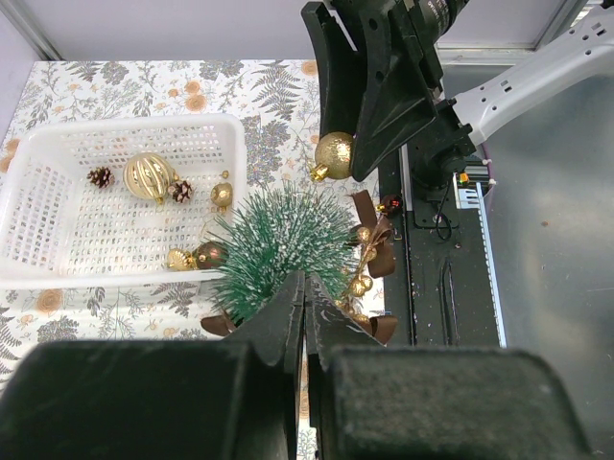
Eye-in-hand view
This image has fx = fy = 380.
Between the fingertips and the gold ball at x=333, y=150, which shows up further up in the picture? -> The gold ball at x=333, y=150.
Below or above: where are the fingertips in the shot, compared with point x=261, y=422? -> Above.
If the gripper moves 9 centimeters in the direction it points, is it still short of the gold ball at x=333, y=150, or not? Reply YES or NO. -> YES.
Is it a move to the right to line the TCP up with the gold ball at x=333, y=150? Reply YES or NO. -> YES.
